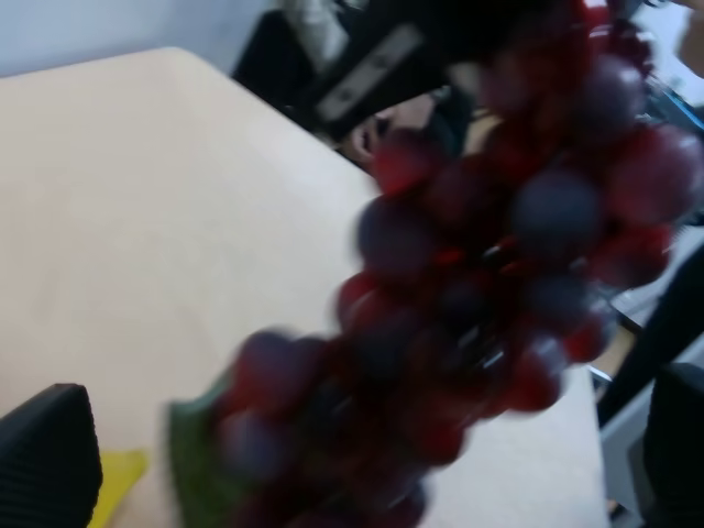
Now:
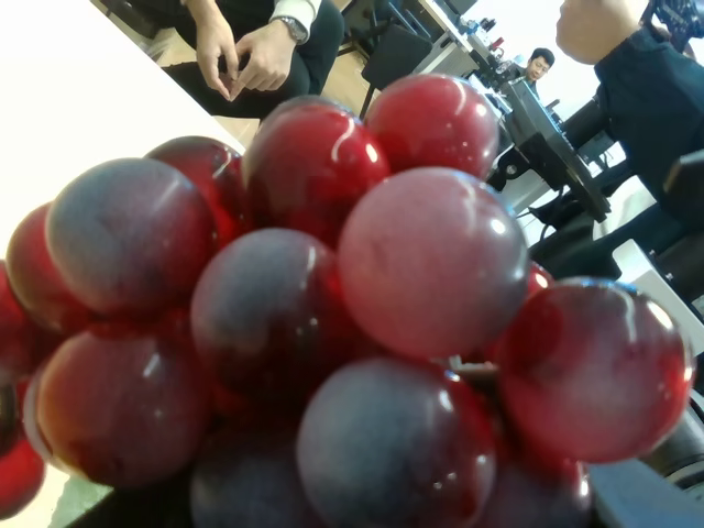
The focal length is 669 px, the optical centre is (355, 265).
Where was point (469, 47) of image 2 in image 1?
hidden
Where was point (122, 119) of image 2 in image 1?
[291, 181]
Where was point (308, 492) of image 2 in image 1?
moved
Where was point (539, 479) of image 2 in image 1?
on the gripper
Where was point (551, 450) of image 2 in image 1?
on the gripper
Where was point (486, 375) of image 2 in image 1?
moved
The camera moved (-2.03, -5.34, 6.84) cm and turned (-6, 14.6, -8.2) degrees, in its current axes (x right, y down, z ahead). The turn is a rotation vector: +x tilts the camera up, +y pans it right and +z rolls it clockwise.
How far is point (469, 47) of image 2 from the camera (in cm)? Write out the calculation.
Match in image 1: hidden, so can't triangulate
Depth: about 474.6 cm
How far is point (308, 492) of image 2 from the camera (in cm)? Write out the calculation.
Match in image 1: it moved, so can't triangulate
Depth: about 7.4 cm
